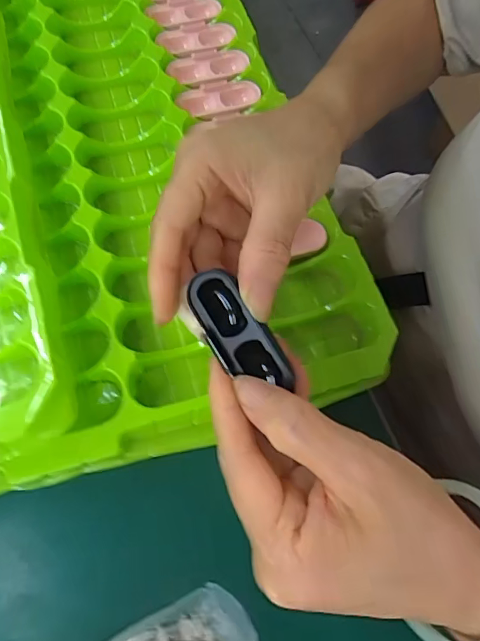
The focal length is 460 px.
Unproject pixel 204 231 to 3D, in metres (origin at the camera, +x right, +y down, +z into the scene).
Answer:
(-0.018, -0.046, 0.221)

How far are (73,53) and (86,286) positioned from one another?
0.620 ft

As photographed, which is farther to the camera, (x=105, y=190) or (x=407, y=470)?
(x=105, y=190)

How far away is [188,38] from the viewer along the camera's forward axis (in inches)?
12.95

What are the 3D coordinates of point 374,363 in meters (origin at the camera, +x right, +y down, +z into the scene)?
(0.070, 0.020, 0.271)

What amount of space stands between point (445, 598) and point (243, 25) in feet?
1.173

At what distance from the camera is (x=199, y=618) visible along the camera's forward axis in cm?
24.9

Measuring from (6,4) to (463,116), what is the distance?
480 mm

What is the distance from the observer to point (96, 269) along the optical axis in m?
0.261

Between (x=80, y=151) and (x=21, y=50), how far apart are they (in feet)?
0.426

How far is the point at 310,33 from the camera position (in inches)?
51.08

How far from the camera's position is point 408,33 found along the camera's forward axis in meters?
0.295

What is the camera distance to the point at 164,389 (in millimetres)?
271

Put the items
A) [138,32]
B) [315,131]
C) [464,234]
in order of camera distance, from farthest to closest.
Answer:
1. [138,32]
2. [464,234]
3. [315,131]

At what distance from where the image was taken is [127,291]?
0.285 meters

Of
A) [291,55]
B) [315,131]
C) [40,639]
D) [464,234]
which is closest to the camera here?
[315,131]

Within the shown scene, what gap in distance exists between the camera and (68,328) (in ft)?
0.877

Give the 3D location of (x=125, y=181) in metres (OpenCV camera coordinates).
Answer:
(-0.080, -0.098, 0.296)

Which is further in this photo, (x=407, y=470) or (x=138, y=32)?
(x=138, y=32)

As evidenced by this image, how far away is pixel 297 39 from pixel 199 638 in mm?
1437

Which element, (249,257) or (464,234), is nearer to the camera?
(249,257)

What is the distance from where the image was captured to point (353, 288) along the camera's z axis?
28.3cm

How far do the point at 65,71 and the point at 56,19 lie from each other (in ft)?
0.204
